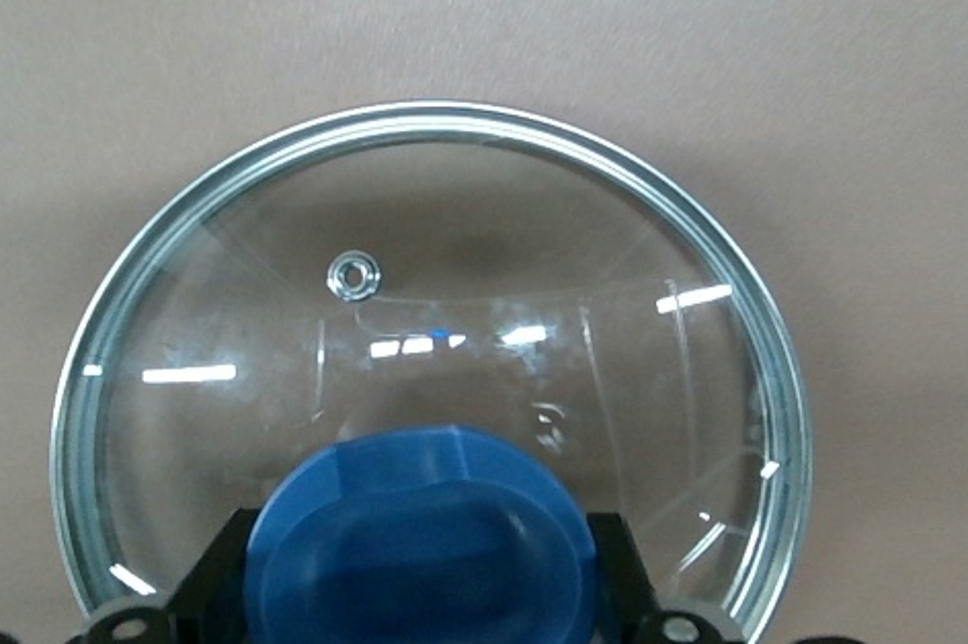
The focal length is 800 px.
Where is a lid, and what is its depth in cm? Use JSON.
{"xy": [423, 263], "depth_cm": 18.5}
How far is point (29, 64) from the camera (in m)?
0.180
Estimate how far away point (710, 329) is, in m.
0.186
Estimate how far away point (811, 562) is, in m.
0.203
